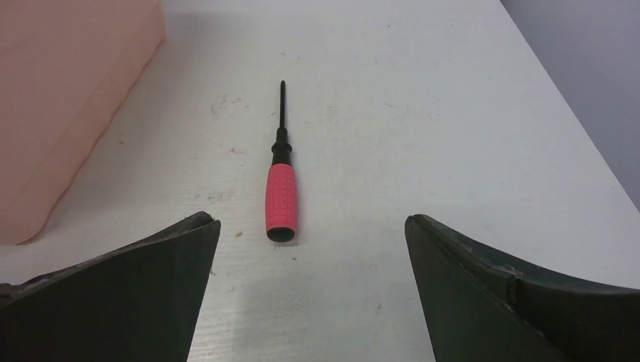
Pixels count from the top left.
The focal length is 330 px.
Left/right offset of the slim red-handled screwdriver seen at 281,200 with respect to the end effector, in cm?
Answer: Left: 2.1 cm
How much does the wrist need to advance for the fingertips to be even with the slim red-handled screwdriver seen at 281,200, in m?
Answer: 0.049 m
